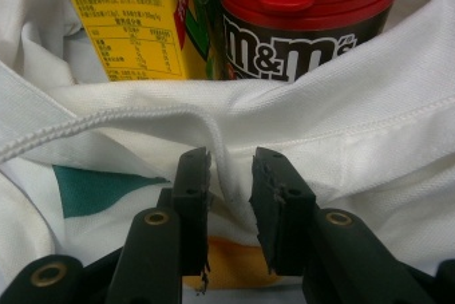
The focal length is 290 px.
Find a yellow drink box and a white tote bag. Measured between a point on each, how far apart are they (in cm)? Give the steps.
Yellow drink box: at (149, 35), depth ≈ 10.7 cm
White tote bag: at (374, 123), depth ≈ 8.6 cm
Offset across the image ≈ 7.9 cm
Depth offset = 10.7 - 8.6 = 2.1 cm
Distance = √(offset across the image² + depth offset²) = √(7.9² + 2.1²) = 8.2 cm
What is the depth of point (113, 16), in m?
0.106
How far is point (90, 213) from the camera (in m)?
0.105
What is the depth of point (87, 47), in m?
0.218
